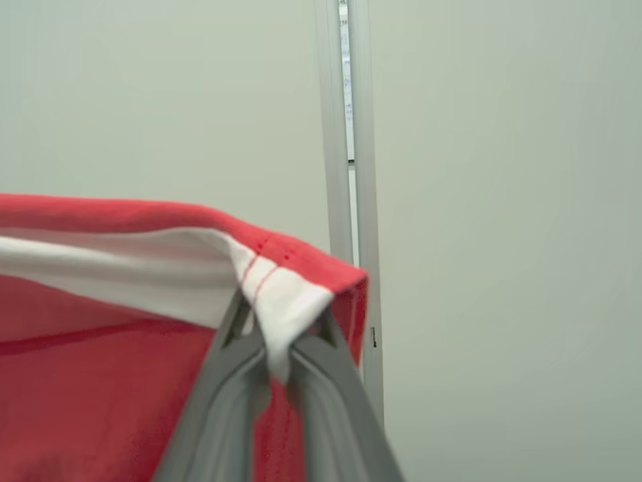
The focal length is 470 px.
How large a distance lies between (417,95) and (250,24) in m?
0.286

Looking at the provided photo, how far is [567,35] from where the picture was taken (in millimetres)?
697

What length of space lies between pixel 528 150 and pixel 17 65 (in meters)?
0.882

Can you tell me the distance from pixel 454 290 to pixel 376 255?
0.131 metres

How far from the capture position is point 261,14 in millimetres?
728

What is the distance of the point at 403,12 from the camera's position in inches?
28.56

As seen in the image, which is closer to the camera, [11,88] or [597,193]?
[597,193]

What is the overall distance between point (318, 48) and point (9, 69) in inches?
22.56

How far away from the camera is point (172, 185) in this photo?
0.796m

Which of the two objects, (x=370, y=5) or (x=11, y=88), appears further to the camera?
(x=11, y=88)

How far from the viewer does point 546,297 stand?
0.747 m

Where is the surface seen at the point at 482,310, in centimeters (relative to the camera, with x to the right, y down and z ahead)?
(25.2, 10.8, 76.5)

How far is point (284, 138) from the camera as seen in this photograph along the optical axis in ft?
2.490

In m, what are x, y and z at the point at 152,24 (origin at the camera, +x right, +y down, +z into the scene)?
(-0.279, -0.363, 0.748)

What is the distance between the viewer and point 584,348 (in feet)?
2.453

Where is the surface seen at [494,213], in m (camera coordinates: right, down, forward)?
(0.261, -0.042, 0.743)

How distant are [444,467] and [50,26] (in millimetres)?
1026

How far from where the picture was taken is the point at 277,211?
0.780m

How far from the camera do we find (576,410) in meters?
0.763

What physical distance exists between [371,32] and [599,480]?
2.573 ft
